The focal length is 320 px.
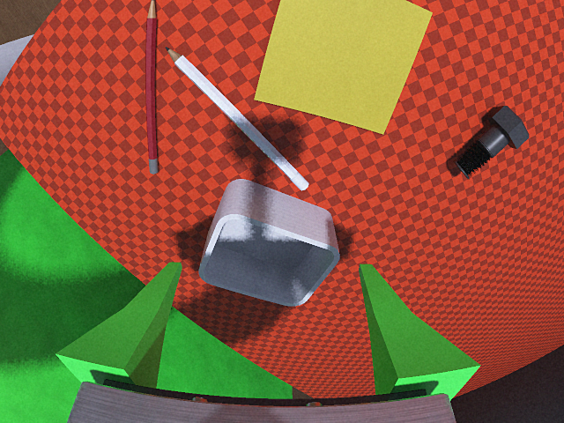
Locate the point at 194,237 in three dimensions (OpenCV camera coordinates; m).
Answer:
(-0.079, 0.023, 0.282)

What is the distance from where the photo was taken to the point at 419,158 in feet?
0.769

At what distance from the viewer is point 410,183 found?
0.816 ft

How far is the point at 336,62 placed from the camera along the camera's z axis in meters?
0.189

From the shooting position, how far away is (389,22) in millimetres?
172

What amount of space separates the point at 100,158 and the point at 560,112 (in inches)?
15.81

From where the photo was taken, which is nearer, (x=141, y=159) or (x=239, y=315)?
(x=141, y=159)

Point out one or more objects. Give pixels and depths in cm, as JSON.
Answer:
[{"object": "bolt", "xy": [493, 140], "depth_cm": 19.8}, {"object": "tile", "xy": [342, 58], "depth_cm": 18.8}, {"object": "pencil", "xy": [237, 117], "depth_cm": 20.8}, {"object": "tray", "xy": [266, 251], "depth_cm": 28.8}]

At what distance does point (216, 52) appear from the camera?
0.188 meters

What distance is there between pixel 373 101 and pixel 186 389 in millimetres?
615

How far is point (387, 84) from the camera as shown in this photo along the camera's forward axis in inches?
7.76

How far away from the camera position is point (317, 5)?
0.549 ft

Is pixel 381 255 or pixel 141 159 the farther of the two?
pixel 381 255

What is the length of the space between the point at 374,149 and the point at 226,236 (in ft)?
0.472

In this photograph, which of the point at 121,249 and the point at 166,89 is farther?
the point at 121,249

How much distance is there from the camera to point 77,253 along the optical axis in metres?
0.488

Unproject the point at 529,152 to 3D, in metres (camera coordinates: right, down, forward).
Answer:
(0.223, -0.054, 0.226)

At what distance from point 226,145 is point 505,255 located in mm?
322
